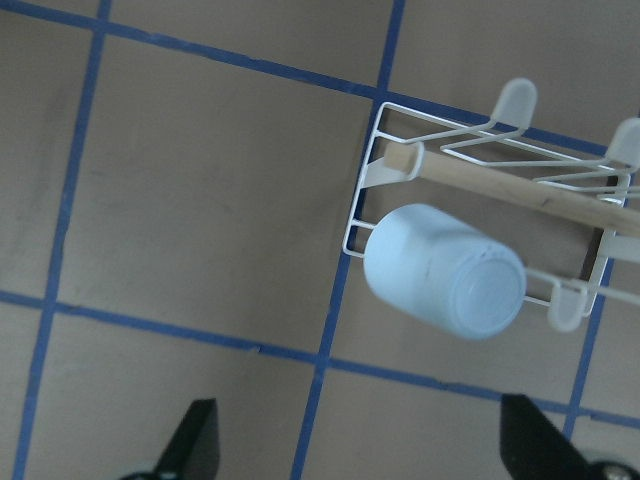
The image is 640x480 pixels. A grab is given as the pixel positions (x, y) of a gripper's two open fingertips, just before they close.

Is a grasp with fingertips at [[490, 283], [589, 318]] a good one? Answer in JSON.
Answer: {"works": false, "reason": "blocked"}

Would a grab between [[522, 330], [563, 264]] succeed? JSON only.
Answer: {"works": true}

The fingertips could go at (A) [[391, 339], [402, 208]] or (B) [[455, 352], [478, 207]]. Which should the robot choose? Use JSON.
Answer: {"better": "B", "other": "misses"}

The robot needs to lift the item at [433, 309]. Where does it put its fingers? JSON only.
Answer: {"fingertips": [[408, 332], [499, 222]]}

